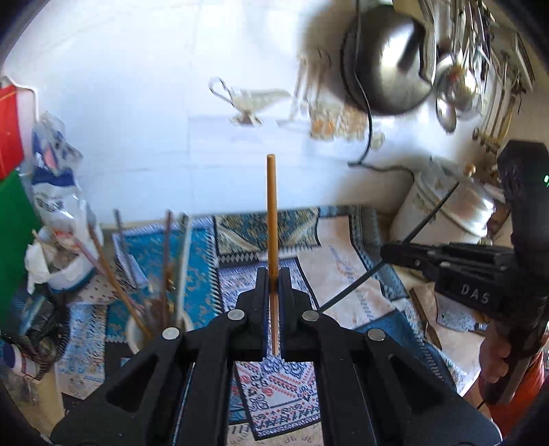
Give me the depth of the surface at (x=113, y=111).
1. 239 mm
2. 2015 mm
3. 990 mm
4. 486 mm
1. 239 mm
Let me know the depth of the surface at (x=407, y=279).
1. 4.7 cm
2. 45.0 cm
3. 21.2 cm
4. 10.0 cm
2. 45.0 cm
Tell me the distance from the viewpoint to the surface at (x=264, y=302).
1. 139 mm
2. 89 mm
2. 89 mm
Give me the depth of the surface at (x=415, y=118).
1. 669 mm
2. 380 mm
2. 380 mm
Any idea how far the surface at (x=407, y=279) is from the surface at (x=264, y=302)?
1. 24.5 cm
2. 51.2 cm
2. 51.2 cm
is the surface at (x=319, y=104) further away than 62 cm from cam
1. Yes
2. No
2. No
